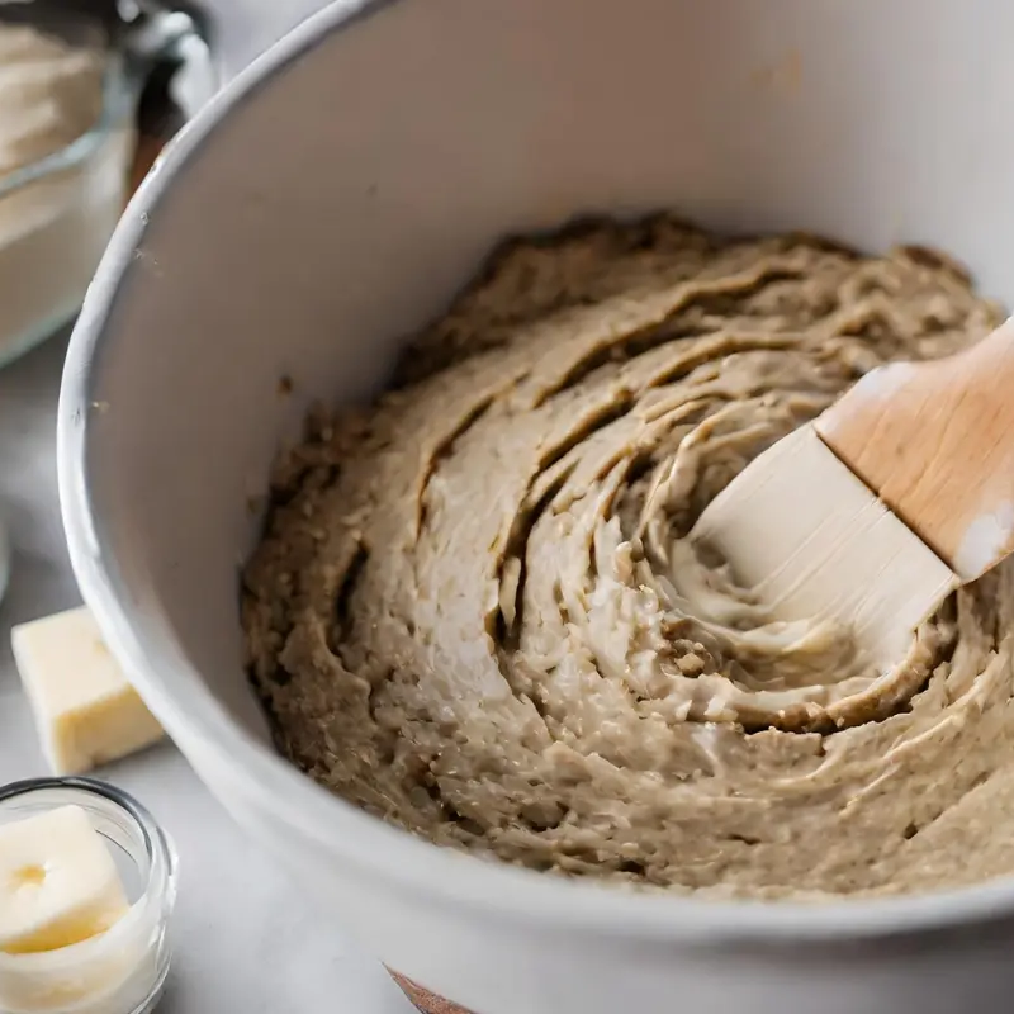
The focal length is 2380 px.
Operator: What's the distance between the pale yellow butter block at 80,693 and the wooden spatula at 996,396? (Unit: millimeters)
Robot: Close to 215 millimetres.
